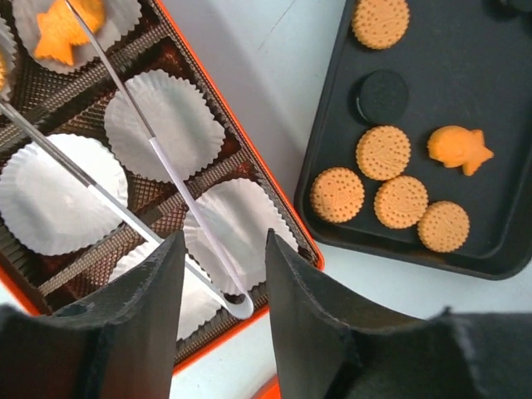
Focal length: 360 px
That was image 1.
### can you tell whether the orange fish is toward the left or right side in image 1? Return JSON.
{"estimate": "right"}

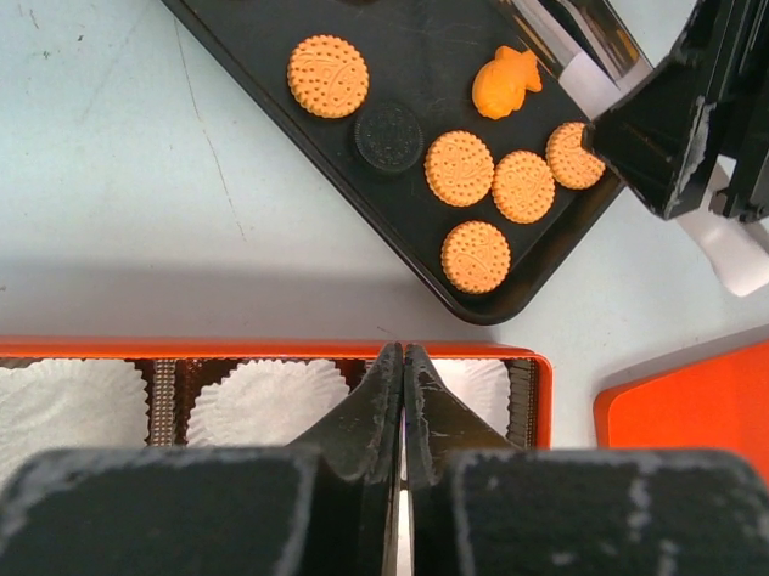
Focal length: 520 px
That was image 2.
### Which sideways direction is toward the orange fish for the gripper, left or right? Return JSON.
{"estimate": "right"}

